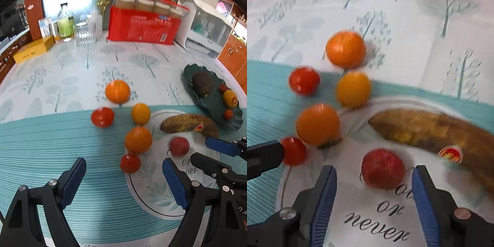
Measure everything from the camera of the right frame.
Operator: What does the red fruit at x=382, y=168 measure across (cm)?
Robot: 3.5
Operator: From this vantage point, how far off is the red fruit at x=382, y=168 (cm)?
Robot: 16.0
